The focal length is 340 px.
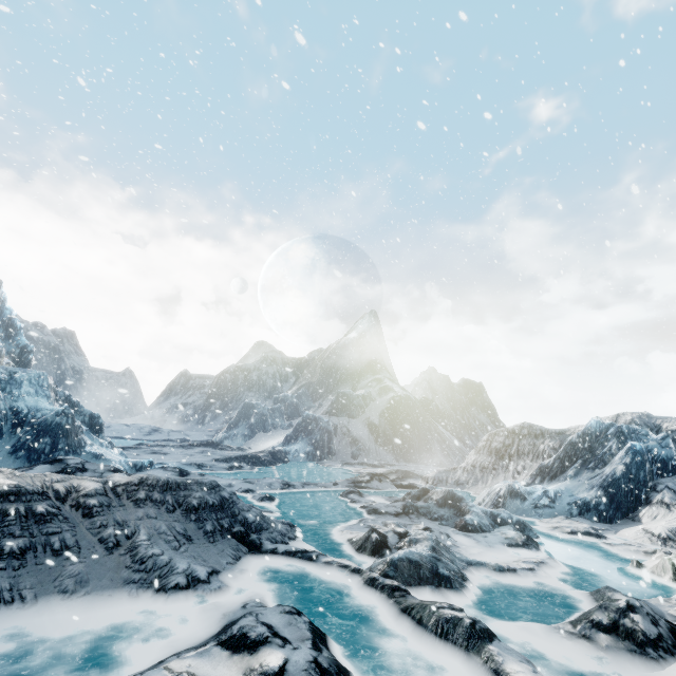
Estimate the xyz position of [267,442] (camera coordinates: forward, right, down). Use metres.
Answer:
(48.25, -10.03, 14.85)

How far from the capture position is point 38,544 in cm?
626

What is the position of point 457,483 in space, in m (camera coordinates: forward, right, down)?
(24.81, 8.80, 10.66)

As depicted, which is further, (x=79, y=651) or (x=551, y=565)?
(x=551, y=565)

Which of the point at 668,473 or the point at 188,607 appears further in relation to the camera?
the point at 668,473

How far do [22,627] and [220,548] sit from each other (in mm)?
3465

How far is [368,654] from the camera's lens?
203 inches

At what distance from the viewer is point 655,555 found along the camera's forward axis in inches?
392

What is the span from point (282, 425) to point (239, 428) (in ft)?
23.1

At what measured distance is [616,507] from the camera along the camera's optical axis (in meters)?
15.4

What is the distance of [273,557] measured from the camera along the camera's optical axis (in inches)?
318

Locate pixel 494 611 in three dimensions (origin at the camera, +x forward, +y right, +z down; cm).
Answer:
(684, 317, 553)

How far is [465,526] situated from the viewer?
1190cm

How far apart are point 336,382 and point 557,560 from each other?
5853cm

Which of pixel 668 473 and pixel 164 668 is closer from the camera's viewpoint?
pixel 164 668

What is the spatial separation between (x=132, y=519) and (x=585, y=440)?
23.1m

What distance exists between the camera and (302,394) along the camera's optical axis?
65.2 m

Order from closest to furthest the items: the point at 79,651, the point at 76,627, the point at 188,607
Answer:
the point at 79,651
the point at 76,627
the point at 188,607

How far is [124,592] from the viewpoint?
19.1 feet

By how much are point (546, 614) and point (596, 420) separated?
59.9 ft

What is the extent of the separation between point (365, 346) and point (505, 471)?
50471 mm

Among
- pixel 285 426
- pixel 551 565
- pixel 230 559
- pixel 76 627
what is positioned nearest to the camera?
pixel 76 627

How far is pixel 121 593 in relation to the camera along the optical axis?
19.0 feet
